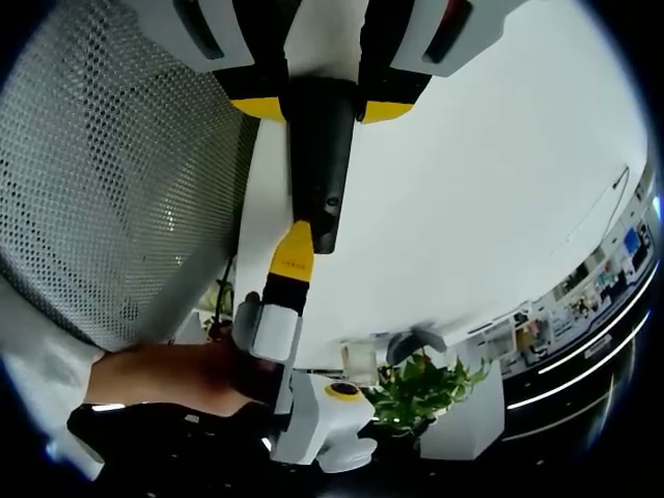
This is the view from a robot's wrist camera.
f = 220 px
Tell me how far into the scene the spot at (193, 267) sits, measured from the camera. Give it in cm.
16.9
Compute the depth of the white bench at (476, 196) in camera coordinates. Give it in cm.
17.4
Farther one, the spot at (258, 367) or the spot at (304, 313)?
spot at (304, 313)
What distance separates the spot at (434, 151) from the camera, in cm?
14.3
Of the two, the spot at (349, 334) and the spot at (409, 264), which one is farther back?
spot at (349, 334)
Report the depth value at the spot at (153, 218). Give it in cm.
10.9
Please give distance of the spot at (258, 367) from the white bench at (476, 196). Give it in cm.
23.2
